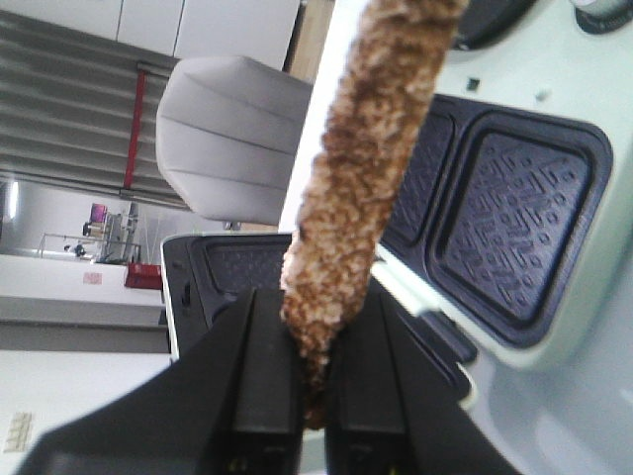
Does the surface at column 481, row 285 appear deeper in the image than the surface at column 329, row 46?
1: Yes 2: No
2
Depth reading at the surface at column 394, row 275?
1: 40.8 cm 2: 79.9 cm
1
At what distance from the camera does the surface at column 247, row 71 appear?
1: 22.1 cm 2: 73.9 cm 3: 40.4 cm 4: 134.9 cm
4
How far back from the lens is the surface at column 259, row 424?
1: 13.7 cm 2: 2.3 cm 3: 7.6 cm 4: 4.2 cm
3
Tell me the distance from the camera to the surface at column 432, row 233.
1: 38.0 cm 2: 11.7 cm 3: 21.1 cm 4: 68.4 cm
1
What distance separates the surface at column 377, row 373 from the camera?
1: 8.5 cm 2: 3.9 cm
1
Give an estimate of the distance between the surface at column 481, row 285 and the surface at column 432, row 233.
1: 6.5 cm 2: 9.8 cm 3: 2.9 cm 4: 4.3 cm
1
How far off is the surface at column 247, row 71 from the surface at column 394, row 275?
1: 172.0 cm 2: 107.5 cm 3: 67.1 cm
2
